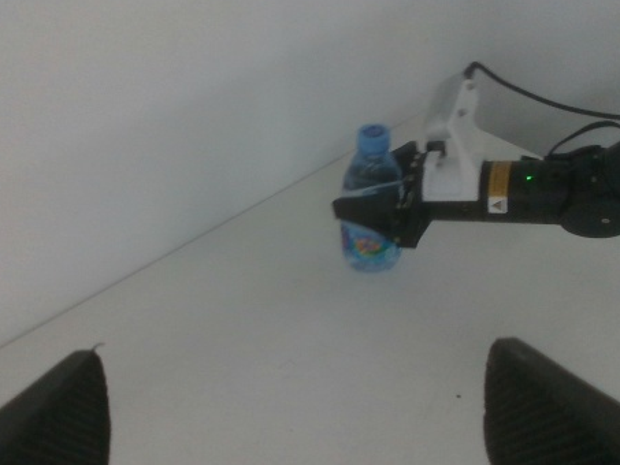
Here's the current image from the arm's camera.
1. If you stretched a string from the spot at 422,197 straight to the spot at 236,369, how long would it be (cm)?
About 24.5 cm
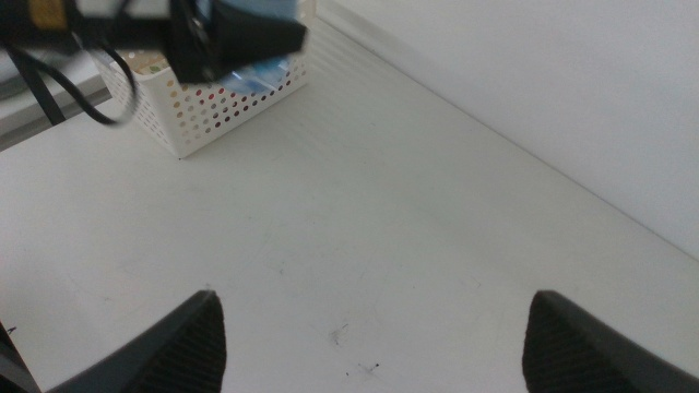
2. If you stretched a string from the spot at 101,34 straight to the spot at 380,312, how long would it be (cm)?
About 37.3 cm
